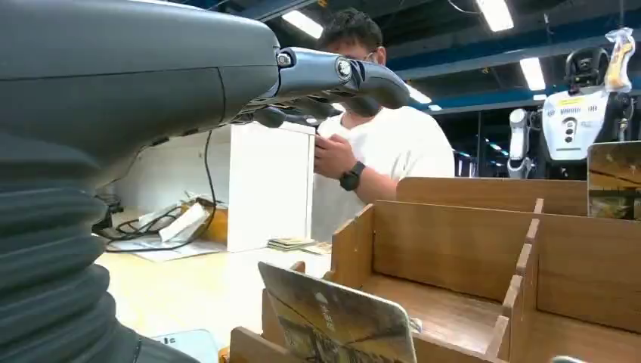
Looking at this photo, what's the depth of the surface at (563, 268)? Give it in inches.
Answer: around 6.5 in
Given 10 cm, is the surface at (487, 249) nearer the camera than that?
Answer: no
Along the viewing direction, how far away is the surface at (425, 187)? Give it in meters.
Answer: around 0.236 m
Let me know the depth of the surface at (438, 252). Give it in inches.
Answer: around 8.0 in
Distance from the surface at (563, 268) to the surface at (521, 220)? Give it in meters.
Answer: around 0.030 m
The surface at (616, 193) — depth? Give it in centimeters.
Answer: around 15.1 cm
